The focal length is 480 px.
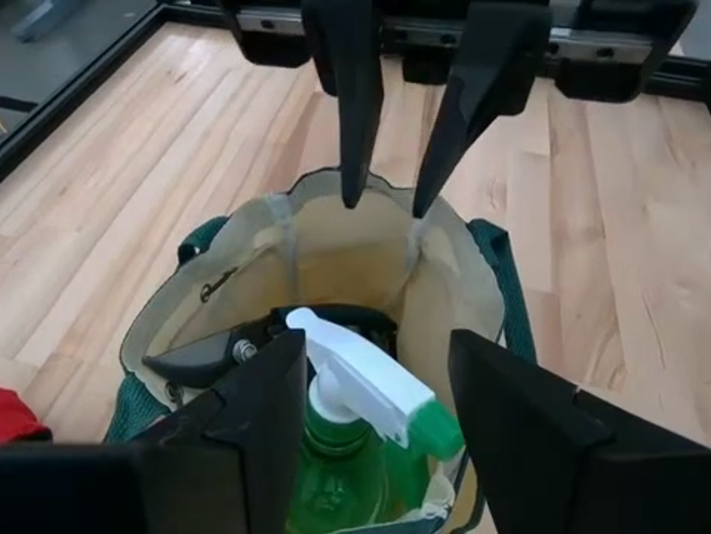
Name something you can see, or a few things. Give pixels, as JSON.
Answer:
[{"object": "green spray bottle", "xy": [356, 389]}]

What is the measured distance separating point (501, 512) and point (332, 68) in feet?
0.577

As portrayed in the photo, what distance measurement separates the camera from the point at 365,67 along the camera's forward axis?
0.186 metres

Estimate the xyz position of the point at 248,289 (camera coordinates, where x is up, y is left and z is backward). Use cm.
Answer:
(-1.1, 5.4, -23.8)

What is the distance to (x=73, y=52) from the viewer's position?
7.360ft

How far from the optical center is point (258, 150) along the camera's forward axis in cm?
50.1

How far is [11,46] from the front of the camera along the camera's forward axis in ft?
7.345

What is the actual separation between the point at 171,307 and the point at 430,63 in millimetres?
163

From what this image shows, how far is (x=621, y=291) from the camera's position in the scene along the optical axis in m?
0.414

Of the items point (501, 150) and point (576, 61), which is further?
point (501, 150)

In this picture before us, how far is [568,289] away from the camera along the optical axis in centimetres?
41.1

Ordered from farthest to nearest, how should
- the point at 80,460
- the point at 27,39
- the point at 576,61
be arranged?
the point at 27,39 > the point at 576,61 > the point at 80,460

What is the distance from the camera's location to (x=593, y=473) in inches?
2.23

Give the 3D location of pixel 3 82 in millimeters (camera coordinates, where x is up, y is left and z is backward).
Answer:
(817, 1559, -2051)

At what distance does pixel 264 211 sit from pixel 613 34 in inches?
6.34

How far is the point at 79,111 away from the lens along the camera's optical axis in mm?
523

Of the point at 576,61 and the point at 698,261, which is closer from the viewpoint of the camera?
the point at 576,61

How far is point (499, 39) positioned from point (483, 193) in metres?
0.316
